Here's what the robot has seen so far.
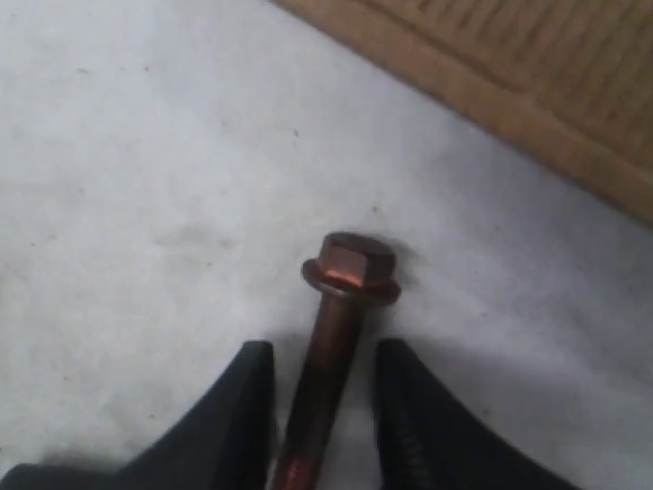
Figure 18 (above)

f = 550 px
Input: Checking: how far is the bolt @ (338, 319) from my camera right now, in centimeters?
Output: 11.4 cm.
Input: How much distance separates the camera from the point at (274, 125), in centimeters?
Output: 11.9 cm.
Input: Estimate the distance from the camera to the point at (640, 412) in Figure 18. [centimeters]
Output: 11.9 cm.
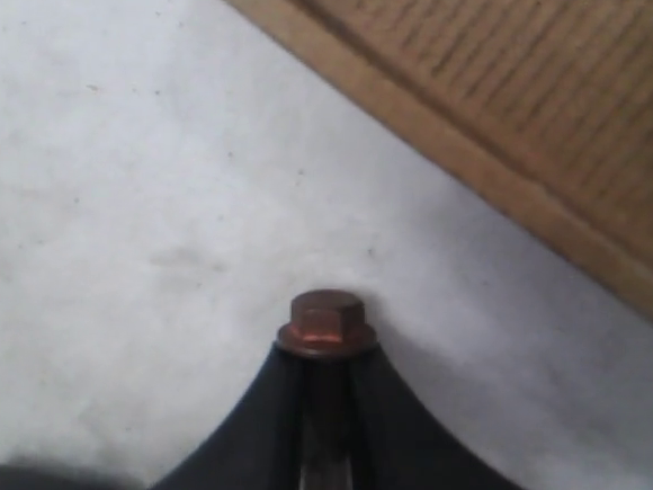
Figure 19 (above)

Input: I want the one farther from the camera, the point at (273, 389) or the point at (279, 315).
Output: The point at (279, 315).
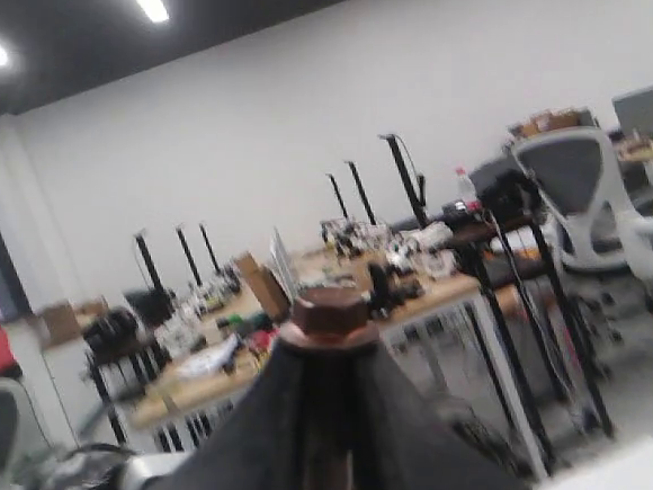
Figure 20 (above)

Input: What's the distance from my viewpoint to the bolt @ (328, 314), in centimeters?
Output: 11.3 cm.
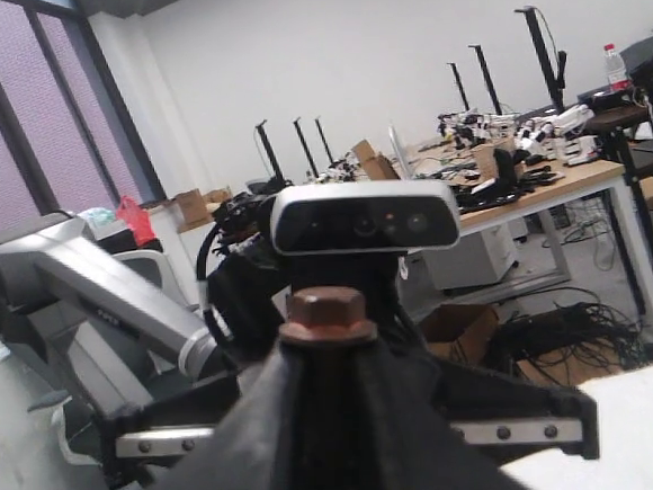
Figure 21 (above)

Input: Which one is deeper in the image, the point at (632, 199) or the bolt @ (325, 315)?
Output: The point at (632, 199).
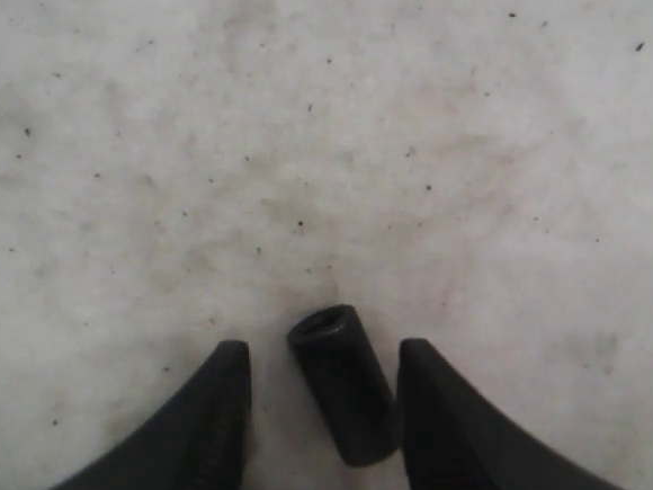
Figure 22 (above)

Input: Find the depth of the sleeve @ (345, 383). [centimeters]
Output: 12.7 cm.
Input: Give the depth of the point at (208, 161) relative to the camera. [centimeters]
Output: 13.1 cm.
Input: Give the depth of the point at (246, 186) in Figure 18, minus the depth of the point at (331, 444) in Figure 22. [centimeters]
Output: -2.3 cm.
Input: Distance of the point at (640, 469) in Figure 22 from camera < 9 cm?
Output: No.
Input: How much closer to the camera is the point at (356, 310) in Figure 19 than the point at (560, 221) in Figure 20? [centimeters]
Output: 229.8 cm.
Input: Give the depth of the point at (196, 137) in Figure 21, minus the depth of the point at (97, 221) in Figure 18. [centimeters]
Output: 526.3 cm.
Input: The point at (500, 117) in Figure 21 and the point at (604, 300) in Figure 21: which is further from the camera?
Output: The point at (500, 117) in Figure 21.
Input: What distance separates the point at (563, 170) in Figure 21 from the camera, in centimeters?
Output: 179.6 cm.
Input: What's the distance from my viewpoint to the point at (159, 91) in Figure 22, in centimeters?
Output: 12.7 cm.
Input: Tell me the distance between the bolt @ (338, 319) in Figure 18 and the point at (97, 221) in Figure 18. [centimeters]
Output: 6.1 cm.
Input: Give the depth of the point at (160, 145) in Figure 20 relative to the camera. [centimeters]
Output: 511.6 cm.
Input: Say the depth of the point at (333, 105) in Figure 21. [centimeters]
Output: 502.5 cm.
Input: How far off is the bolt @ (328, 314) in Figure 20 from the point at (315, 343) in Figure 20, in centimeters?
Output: 0.6 cm.
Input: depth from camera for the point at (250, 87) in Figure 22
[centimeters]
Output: 12.9 cm.
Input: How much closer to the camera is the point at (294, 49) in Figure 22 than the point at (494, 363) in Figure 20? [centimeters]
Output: 177.9 cm.
